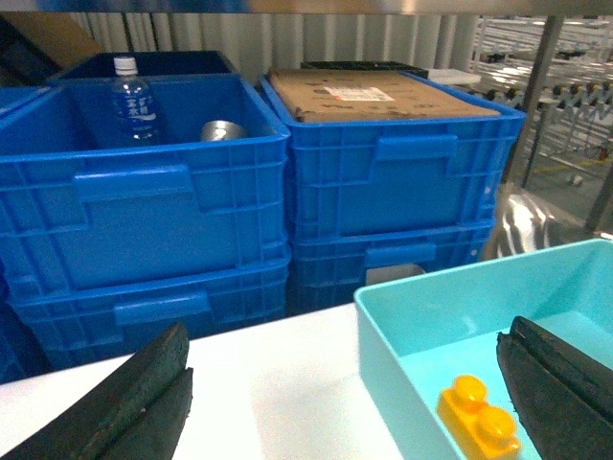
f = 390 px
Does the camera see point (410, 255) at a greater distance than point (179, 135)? No
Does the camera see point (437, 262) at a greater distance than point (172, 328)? Yes
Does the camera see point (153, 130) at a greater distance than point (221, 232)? Yes
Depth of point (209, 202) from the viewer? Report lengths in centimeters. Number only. 41.3
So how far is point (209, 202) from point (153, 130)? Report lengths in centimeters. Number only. 34.0
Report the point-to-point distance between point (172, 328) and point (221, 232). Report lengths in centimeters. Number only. 35.1
